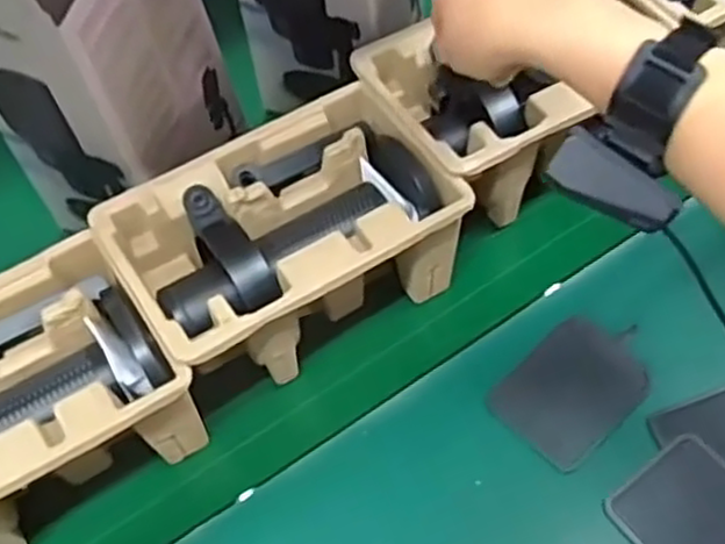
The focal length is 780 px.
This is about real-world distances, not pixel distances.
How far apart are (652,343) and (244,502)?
317 mm

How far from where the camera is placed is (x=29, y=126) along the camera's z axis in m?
0.582

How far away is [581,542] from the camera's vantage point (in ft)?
1.592

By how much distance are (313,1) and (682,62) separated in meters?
0.333

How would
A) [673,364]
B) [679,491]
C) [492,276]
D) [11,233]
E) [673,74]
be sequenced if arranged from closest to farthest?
[673,74], [679,491], [673,364], [492,276], [11,233]

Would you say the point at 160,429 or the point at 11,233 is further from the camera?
the point at 11,233

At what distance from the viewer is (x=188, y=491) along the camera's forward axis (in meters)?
0.554

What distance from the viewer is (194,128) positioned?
25.33 inches

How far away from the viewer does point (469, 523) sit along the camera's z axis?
0.506 m

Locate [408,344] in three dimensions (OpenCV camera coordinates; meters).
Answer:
(0.038, 0.060, 0.626)

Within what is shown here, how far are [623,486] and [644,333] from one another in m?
0.121

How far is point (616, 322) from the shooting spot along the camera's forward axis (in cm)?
57.0

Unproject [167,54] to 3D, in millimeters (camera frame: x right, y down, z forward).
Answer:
(-137, -151, 586)

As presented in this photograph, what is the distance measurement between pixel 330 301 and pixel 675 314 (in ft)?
0.835

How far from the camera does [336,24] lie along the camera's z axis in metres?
0.648

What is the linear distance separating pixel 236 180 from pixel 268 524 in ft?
0.801

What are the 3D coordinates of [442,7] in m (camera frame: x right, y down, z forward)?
(0.047, -0.148, 0.469)

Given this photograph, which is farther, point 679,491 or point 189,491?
point 189,491

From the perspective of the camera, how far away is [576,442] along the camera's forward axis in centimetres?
52.0

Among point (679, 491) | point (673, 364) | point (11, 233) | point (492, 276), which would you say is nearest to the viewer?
point (679, 491)

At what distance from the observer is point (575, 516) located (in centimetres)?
49.5

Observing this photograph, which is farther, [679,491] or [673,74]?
[679,491]

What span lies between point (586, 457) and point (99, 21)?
41.7cm
